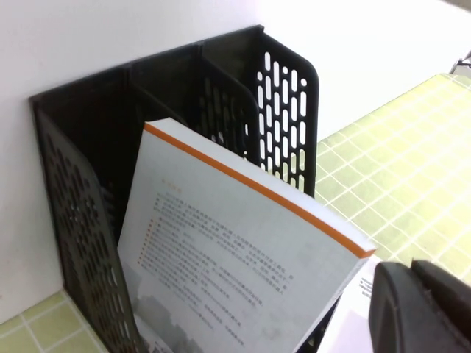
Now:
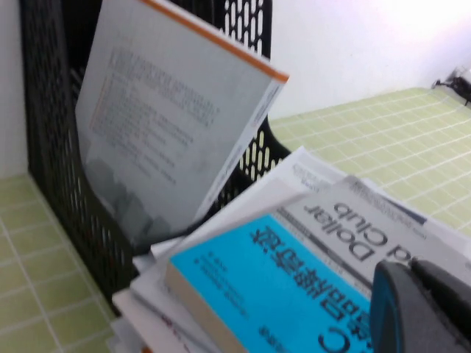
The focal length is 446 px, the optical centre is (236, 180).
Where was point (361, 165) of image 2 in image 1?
[402, 199]
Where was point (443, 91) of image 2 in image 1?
[467, 76]
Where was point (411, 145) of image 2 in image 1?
[447, 159]
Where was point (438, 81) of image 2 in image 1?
[459, 61]
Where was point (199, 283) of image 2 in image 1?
out of view
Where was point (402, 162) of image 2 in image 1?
[443, 185]
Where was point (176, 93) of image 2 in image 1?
[239, 249]
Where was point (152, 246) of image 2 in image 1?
out of view
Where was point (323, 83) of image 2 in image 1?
[350, 104]
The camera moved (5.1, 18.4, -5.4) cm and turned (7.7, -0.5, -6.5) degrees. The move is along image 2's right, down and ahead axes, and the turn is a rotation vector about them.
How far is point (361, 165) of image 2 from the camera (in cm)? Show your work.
Match in image 1: (402, 199)
Lens distortion: small
Corrected for the turn = (402, 199) rotated by (-7.7, 0.5, 6.5) degrees = (403, 279)
Disparity in y = 279 - 165 = 114 px
Pixels from centre = 279 - 180 = 99 px
Depth = (focal length * move down - pixels from centre * move ahead) / disparity = (446 * 18.4 - 99 * (-5.4)) / 114 = (8206.4 - (-534.6)) / 114 = 8741 / 114 = 76.7 cm
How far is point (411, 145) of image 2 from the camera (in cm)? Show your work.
Match in image 1: (447, 159)
Lens distortion: small
Corrected for the turn = (447, 159) rotated by (-7.7, 0.5, 6.5) degrees = (451, 244)
Disparity in y = 244 - 145 = 99 px
Pixels from centre = 244 - 180 = 64 px
Depth = (focal length * move down - pixels from centre * move ahead) / disparity = (446 * 18.4 - 64 * (-5.4)) / 99 = (8206.4 - (-345.6)) / 99 = 8552 / 99 = 86.4 cm
